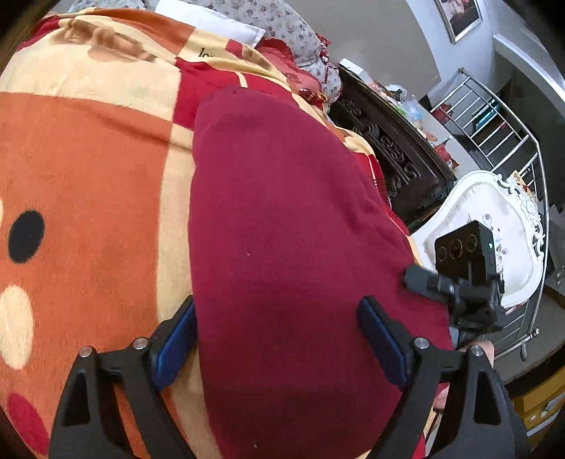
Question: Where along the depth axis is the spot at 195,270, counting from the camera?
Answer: It's roughly 0.105m from the lens.

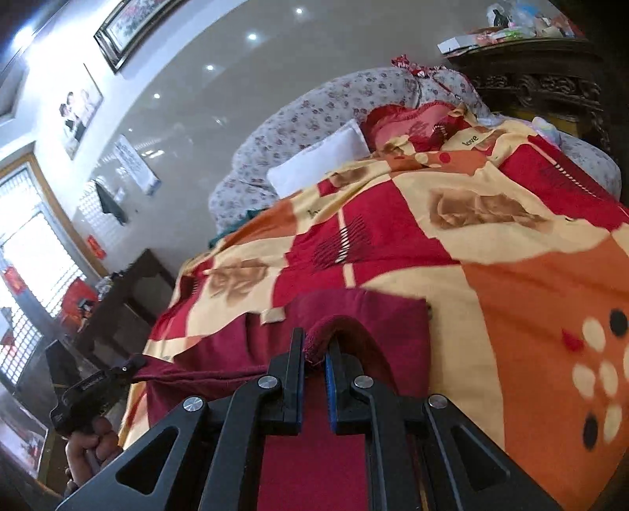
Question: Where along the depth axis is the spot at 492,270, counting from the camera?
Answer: It's roughly 0.201m from the lens.

